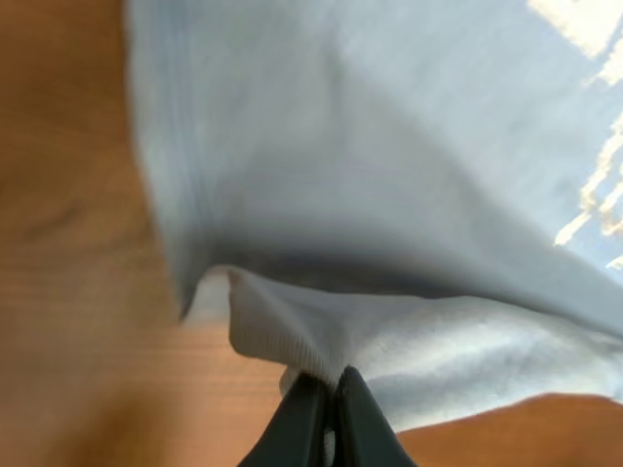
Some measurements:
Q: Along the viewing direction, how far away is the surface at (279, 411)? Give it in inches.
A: 2.8
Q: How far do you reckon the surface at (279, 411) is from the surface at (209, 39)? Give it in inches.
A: 5.5
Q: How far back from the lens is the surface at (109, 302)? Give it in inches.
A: 7.8
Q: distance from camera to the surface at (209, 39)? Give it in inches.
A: 6.3
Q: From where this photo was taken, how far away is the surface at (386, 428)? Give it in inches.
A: 2.5
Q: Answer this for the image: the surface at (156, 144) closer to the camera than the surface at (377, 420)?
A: no
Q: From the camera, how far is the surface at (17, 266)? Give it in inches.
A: 7.3
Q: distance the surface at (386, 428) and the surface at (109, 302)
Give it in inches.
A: 6.7
